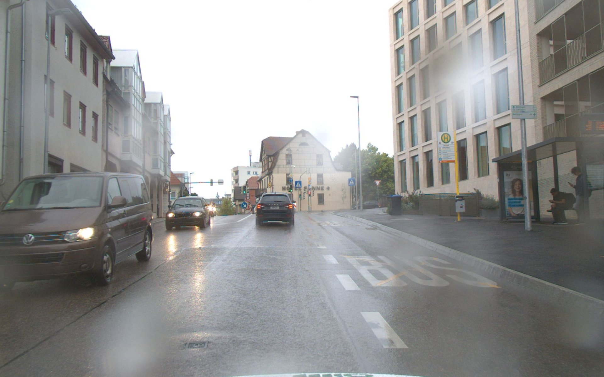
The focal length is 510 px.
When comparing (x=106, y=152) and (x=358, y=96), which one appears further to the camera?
(x=358, y=96)

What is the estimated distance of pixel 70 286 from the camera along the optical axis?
27.0ft

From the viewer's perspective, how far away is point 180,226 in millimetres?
22613

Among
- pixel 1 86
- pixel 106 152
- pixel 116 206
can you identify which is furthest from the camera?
pixel 106 152

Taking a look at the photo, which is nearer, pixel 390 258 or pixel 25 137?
pixel 390 258

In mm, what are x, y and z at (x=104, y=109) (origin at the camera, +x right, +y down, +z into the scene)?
(-10765, -3860, 27019)

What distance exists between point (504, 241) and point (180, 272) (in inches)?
330

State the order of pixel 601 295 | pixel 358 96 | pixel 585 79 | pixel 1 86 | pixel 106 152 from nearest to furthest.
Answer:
pixel 601 295
pixel 1 86
pixel 585 79
pixel 106 152
pixel 358 96

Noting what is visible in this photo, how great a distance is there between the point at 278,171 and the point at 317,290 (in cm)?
7237

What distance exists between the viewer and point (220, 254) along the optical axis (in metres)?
12.2

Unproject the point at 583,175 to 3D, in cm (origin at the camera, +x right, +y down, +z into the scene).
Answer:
(873, -30, 1606)

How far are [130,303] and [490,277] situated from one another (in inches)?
246

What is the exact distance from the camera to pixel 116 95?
92.2ft

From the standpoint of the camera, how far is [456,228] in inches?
688

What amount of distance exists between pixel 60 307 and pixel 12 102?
1257 centimetres

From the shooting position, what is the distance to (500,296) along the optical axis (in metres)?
7.49

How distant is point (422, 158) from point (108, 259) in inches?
1628

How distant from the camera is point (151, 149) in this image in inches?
1579

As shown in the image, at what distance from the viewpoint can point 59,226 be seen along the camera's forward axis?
826 cm

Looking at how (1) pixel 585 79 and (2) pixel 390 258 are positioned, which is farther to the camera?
(1) pixel 585 79

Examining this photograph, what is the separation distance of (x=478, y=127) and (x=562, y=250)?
95.8 ft

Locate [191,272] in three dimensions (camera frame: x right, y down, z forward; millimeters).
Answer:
(-2190, 1577, 9613)

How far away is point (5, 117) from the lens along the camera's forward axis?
53.1 ft
